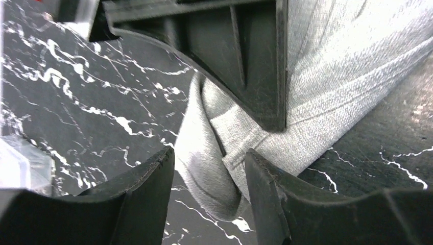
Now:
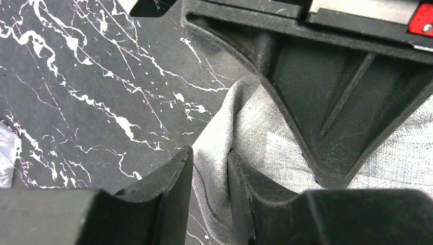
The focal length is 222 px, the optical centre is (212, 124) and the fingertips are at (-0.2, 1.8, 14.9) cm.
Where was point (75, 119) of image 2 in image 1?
[88, 130]
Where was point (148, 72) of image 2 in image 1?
[133, 73]
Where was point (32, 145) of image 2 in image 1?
[61, 161]
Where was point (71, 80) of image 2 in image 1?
[81, 98]
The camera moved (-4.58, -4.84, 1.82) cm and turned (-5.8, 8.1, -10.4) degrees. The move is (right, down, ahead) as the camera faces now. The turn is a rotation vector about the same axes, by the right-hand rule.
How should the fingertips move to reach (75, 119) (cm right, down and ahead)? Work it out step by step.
Same point in image 1: (88, 130)
Lens distortion: small
With the camera's turn undone = (88, 130) rotated by (5.8, -8.1, 10.4) degrees = (45, 79)
Shift in y = 79 - 119 = -40 px
Pixels from centre = 79 - 124 = -45 px
Depth = (focal length * move down - pixels from centre * move ahead) / shift = (222 * (-4.84) - (-45) * 1.82) / (-40) = (-1074.48 - (-81.9)) / (-40) = -992.58 / (-40) = 24.8 cm
Right of the camera ≈ -15.6 cm
Down from the camera ≈ -0.6 cm
From the fingertips = (right, down, depth) - fingertips = (-15.6, -0.6, 24.8) - (-0.2, 1.8, 14.9) = (-15.4, -2.4, 9.9) cm
Would closing now pinch that exact spot? no
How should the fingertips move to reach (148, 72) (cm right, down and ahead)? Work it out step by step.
Same point in image 1: (133, 73)
Lens distortion: small
With the camera's turn undone = (133, 73) rotated by (5.8, -8.1, 10.4) degrees = (106, 27)
Shift in y = 27 - 72 = -45 px
Pixels from centre = 27 - 124 = -97 px
Depth = (focal length * move down - pixels from centre * move ahead) / shift = (222 * (-4.84) - (-97) * 1.82) / (-45) = (-1074.48 - (-176.54)) / (-45) = -897.94 / (-45) = 20.0 cm
Right of the camera = (x - centre x) * depth / focal length = (148 - 212) * 20.0 / 222 = -5.8 cm
Down from the camera = (y - centre y) * depth / focal length = (72 - 124) * 20.0 / 222 = -4.7 cm
From the fingertips = (right, down, depth) - fingertips = (-5.8, -4.7, 20.0) - (-0.2, 1.8, 14.9) = (-5.6, -6.5, 5.1) cm
Would closing now pinch that exact spot? no
